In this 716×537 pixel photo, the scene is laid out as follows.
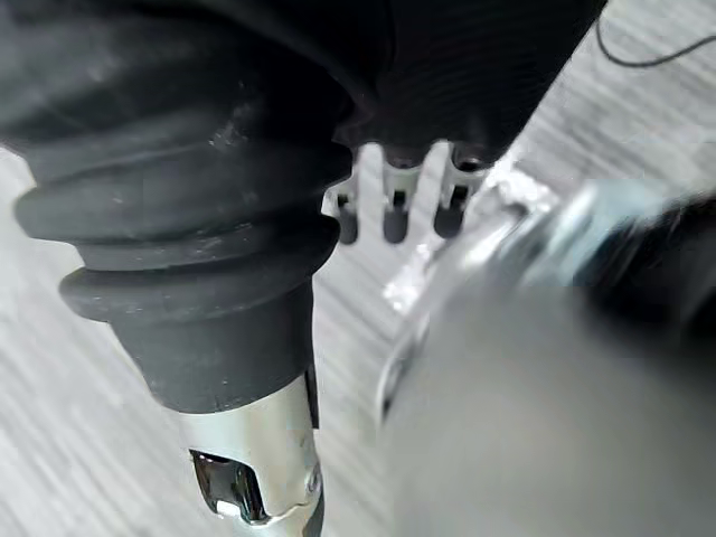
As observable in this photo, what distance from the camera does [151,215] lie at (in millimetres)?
52

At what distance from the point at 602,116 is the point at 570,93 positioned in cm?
6.5

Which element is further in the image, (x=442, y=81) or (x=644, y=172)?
(x=644, y=172)

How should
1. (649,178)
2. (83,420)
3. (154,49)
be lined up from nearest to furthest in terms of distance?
(154,49)
(649,178)
(83,420)

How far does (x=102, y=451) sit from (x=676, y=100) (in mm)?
1308

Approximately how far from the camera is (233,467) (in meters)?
0.079

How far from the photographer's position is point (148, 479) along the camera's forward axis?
750mm

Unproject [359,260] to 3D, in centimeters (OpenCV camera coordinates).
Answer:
(1.9, -4.0, 61.1)

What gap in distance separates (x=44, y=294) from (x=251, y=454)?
994 millimetres

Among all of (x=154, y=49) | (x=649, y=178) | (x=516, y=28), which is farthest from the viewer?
(x=649, y=178)

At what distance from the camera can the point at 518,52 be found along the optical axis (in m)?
0.065

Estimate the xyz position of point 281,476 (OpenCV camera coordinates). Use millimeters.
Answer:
(-17, 49, 86)

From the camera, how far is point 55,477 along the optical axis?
0.818 meters

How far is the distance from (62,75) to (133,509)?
1014mm

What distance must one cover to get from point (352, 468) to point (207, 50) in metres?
0.701

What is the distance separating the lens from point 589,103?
55.1cm

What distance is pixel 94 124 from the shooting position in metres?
0.046

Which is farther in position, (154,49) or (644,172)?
(644,172)

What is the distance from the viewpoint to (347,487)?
2.083 ft

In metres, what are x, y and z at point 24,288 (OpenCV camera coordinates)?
(-0.781, 0.014, 0.805)

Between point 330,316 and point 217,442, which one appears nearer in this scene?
point 217,442

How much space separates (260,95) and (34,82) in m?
0.028

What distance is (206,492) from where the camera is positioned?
0.086m
